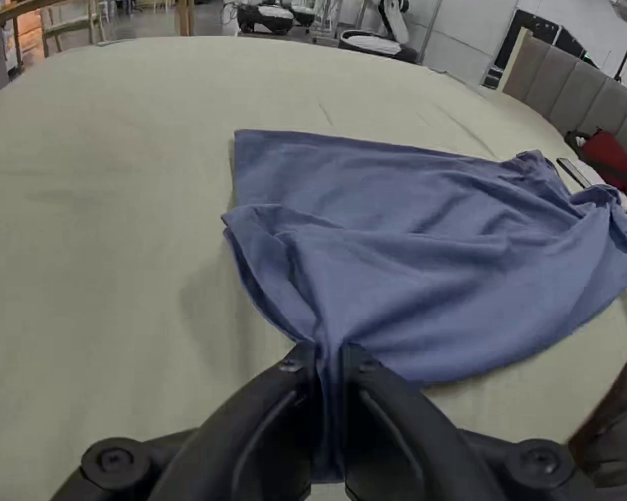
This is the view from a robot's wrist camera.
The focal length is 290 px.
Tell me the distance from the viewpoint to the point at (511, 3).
1.506 meters.
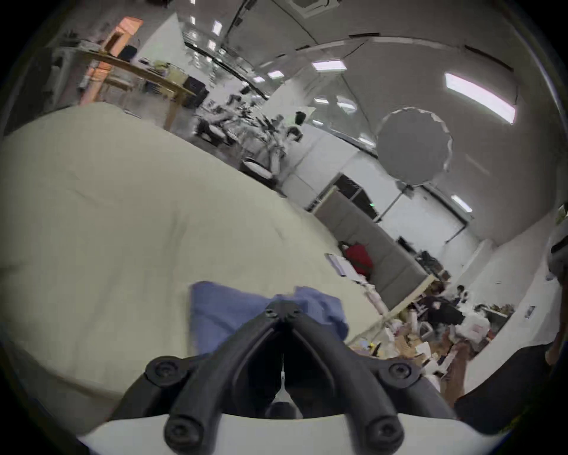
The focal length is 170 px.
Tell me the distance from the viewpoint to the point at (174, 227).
0.308 meters.
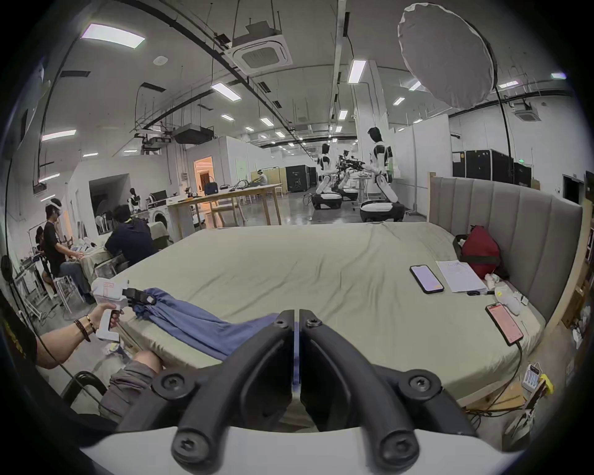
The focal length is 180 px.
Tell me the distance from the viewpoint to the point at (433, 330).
0.306 meters.
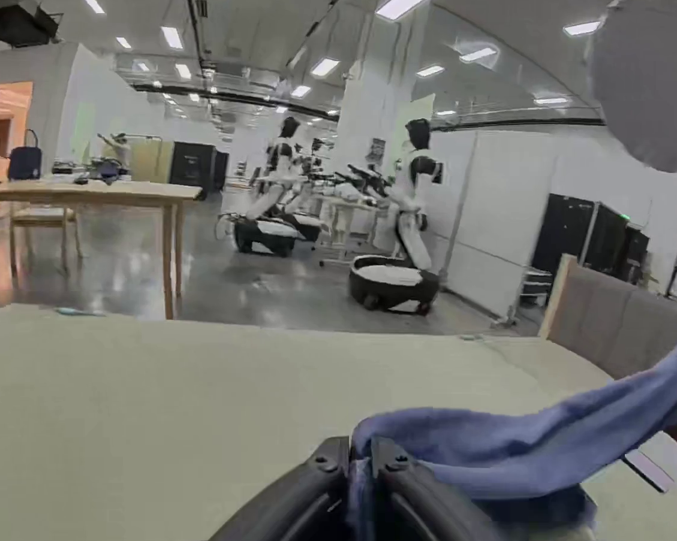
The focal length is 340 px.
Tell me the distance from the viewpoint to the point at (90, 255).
2.719 meters.
